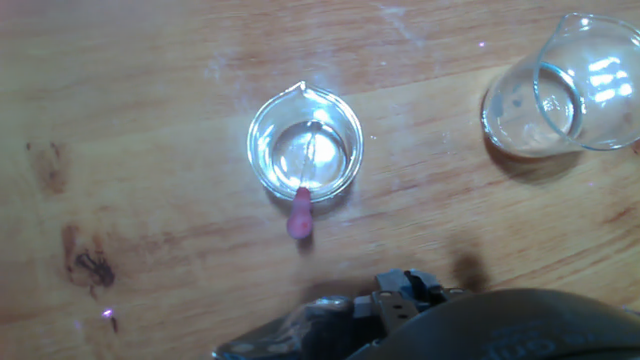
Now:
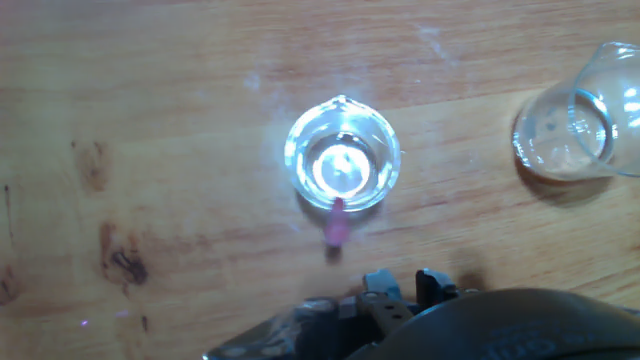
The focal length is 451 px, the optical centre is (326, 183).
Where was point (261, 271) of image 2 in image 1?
[232, 266]
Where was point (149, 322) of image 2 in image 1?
[119, 323]
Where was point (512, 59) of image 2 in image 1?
[478, 36]
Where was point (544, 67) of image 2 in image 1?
[510, 43]
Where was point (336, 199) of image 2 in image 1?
[299, 191]
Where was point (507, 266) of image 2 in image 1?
[481, 247]
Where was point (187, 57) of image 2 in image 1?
[143, 48]
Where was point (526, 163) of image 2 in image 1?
[495, 142]
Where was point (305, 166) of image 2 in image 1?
[271, 157]
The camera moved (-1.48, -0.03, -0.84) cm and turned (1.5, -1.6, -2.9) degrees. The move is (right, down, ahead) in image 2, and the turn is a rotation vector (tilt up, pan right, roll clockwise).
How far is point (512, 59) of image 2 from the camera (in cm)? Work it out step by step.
Same point in image 1: (478, 36)
Lens distortion: small
Corrected for the turn = (478, 36) rotated by (-1.5, 1.6, 2.9) degrees = (498, 56)
Shift in x = 498 - 512 = -14 px
Pixels from centre = 498 - 326 = 172 px
Depth = (focal length × move right - pixels from centre × move ahead) / shift = (451 × (-1.48) - 172 × (-0.84)) / (-14) = (-667.48 - (-144.48)) / (-14) = -523 / (-14) = 37.4 cm
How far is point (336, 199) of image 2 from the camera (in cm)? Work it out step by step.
Same point in image 1: (299, 191)
Lens distortion: small
Corrected for the turn = (299, 191) rotated by (-1.5, 1.6, 2.9) degrees = (311, 202)
Shift in x = 311 - 336 = -25 px
Pixels from centre = 311 - 326 = -15 px
Depth = (focal length × move right - pixels from centre × move ahead) / shift = (451 × (-1.48) - (-15) × (-0.84)) / (-25) = (-667.48 - 12.6) / (-25) = -680.08 / (-25) = 27.2 cm
